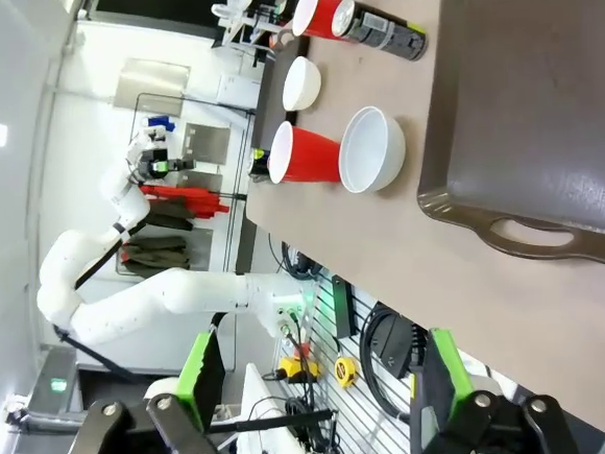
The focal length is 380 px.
the spot at <53, 96> depth (from camera) = 11 feet
the spot at <546, 222> depth (from camera) = 1 foot
the spot at <236, 99> depth (from camera) = 14 feet
the spot at <240, 67> depth (from camera) = 14 feet
